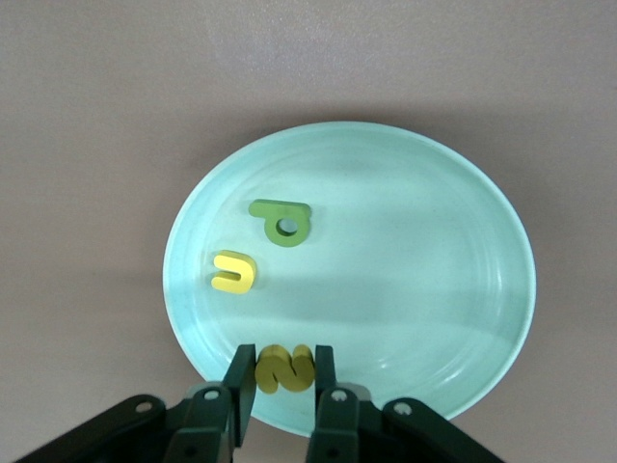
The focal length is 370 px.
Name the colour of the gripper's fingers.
Black
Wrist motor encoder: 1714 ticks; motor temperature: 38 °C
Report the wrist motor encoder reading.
1714 ticks
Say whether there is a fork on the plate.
No
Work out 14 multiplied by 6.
84
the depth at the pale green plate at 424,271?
21.4 centimetres
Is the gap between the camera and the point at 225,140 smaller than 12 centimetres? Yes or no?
No
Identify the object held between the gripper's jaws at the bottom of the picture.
A yellow wavy letter-shaped piece
